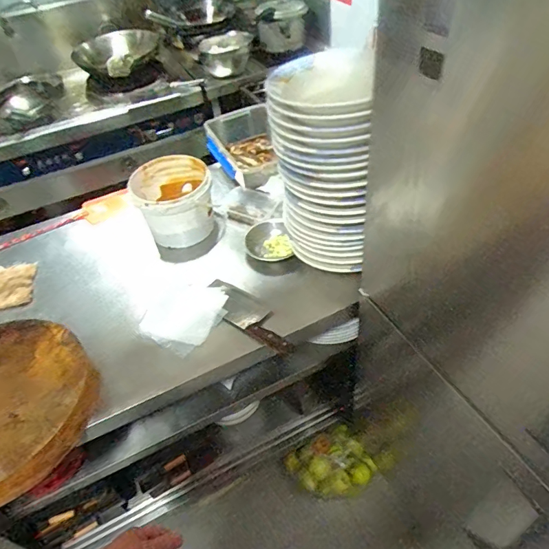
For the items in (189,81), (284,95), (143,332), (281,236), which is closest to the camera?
(284,95)

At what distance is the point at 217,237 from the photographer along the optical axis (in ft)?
4.11

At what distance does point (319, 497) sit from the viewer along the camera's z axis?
142.6cm

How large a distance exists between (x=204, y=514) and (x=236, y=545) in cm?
14.5

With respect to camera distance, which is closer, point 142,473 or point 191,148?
point 142,473

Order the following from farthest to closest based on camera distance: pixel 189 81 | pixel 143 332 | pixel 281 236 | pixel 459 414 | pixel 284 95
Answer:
1. pixel 189 81
2. pixel 459 414
3. pixel 281 236
4. pixel 143 332
5. pixel 284 95

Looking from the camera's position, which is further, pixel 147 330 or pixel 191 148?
pixel 191 148

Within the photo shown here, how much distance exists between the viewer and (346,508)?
1.42 m

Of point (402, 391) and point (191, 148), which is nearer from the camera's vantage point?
point (402, 391)

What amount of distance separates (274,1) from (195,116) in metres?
0.60

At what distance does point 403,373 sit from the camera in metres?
1.43

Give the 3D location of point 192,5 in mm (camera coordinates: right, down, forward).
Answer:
(-356, -1165, 1878)

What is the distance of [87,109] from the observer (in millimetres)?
1874

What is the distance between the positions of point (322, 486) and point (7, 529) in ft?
2.94

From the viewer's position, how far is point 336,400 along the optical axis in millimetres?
1427

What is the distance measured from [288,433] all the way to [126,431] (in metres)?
0.52

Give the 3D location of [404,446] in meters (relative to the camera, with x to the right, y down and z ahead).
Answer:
(0.430, 0.566, 1.428)

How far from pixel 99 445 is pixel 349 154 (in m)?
0.95

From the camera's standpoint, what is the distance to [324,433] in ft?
4.72

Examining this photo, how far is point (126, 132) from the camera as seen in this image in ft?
6.44

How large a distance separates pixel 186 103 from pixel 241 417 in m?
1.36

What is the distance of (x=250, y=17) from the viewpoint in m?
1.88

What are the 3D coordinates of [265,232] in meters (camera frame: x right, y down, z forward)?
(-0.026, -0.115, 1.199)
